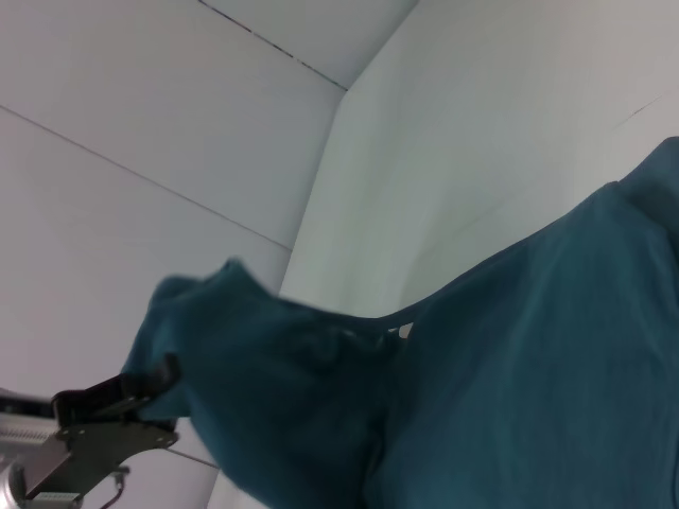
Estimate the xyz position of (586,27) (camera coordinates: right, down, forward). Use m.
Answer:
(0.200, -0.192, 0.539)

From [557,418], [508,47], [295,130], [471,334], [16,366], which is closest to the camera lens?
[557,418]

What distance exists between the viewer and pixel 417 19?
3.467 ft

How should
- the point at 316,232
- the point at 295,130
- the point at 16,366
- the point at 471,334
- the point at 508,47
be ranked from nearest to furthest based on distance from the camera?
the point at 471,334 → the point at 508,47 → the point at 16,366 → the point at 316,232 → the point at 295,130

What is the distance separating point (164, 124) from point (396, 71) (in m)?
0.398

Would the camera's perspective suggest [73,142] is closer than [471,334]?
No

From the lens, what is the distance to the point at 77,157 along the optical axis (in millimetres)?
1008

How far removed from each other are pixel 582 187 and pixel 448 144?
271 millimetres

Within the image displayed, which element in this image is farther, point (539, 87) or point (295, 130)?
point (295, 130)

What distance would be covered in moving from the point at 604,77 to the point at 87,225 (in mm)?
774

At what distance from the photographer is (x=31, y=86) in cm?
100.7

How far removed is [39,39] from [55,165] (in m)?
0.217

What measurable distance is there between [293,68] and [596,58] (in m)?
0.824

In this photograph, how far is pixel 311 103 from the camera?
1.252 m

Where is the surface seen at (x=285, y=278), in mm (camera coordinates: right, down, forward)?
(-102, 36, 1090)

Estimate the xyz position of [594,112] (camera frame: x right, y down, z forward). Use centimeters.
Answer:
(18.0, -10.5, 47.0)

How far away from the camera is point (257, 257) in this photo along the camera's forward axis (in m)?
1.102

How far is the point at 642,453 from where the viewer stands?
0.297m

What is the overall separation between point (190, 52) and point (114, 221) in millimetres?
349

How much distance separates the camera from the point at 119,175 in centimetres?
103.0

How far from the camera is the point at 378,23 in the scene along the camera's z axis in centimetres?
114.2

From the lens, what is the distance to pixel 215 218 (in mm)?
1088
